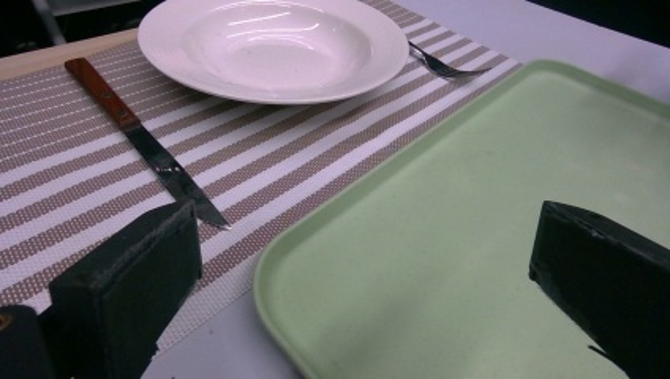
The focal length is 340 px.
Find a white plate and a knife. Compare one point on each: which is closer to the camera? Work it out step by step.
White plate: at (271, 51), depth: about 30.3 cm
Knife: at (177, 182), depth: about 20.2 cm
Depths: 20.2 < 30.3
Closer: knife
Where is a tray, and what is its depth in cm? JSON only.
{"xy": [398, 296], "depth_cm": 16.6}
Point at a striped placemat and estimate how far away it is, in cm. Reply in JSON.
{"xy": [271, 157], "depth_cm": 22.6}
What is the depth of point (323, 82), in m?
0.277
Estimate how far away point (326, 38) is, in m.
0.316
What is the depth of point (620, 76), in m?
0.363
